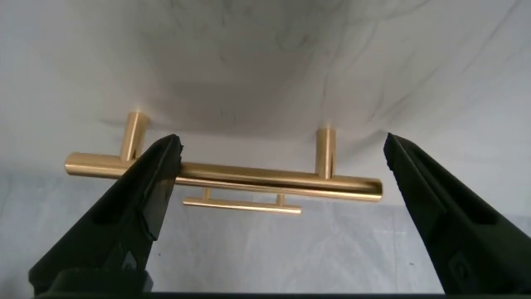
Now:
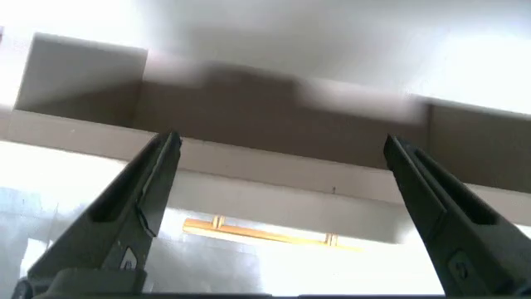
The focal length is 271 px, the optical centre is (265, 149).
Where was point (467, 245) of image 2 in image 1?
on the gripper
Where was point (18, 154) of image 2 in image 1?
out of view
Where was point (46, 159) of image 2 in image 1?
out of view
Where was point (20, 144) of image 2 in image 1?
out of view
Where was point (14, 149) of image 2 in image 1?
out of view
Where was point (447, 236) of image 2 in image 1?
on the gripper
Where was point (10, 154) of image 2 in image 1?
out of view
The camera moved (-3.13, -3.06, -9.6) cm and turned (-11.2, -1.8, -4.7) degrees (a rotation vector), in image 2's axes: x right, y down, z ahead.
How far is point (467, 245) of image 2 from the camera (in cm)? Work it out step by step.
Match in image 1: it moves with the camera, so can't triangulate
Estimated depth ≈ 7.6 cm
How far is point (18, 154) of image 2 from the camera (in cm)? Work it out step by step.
Match in image 1: out of view, so can't triangulate
Estimated depth ≈ 12.6 cm
